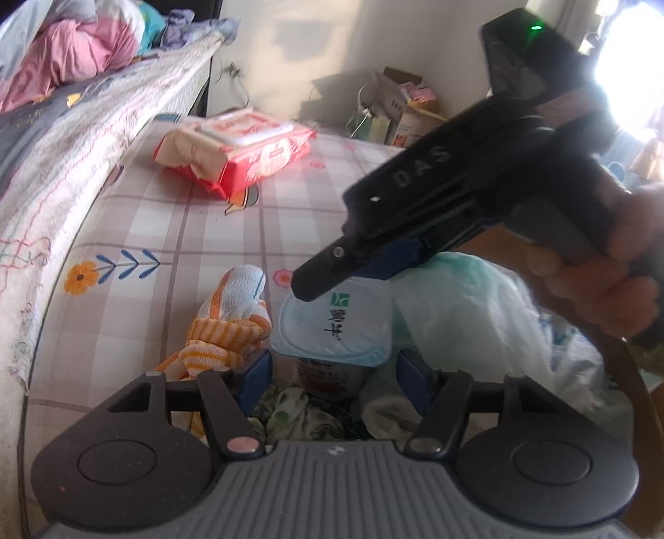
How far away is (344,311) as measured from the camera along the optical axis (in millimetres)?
170

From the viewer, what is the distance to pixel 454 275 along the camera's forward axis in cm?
16.4

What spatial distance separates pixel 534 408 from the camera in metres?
0.072

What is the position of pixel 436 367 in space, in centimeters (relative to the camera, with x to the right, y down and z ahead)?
(4.9, 4.0, 14.1)

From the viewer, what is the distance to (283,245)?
28.9cm

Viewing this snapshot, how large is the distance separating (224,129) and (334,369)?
0.296m

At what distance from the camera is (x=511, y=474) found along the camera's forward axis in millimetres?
46

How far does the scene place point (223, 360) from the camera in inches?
6.11

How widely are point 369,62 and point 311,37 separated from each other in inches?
15.34

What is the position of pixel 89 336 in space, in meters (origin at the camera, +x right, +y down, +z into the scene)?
(-0.176, 0.037, 0.169)

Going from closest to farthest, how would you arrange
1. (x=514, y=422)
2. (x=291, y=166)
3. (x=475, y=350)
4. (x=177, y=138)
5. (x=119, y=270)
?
(x=514, y=422)
(x=475, y=350)
(x=119, y=270)
(x=177, y=138)
(x=291, y=166)

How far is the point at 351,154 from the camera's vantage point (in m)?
0.464

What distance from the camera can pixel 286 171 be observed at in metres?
0.379

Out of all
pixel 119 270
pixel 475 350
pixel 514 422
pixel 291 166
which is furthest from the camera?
pixel 291 166

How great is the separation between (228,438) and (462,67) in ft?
6.410

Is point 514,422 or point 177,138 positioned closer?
point 514,422

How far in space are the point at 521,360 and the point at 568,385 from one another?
0.039 m

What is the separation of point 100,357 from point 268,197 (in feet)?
0.789

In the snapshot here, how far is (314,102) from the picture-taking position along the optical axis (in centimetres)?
168.7

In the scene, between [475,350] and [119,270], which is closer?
[475,350]

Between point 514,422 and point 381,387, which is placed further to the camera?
point 381,387

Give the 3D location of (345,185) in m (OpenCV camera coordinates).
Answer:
(0.013, -0.129, 0.391)

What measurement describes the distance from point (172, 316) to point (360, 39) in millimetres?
1911
